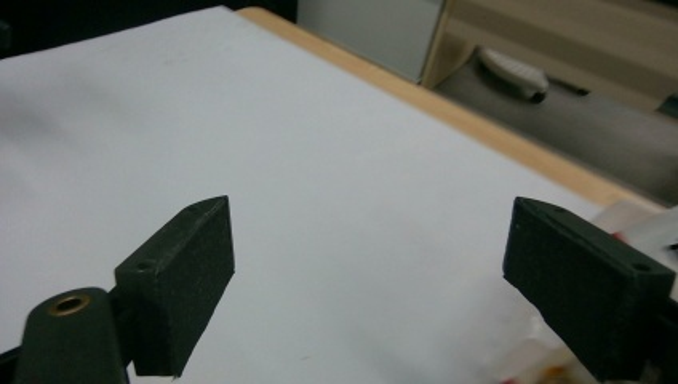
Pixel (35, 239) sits 28.0 cm from the camera.
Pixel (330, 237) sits 31.6 cm from the camera.
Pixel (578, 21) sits 111.8 cm from the camera.
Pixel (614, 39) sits 108.3 cm from the camera.
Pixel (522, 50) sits 126.8 cm from the camera.
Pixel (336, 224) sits 32.6 cm from the camera.
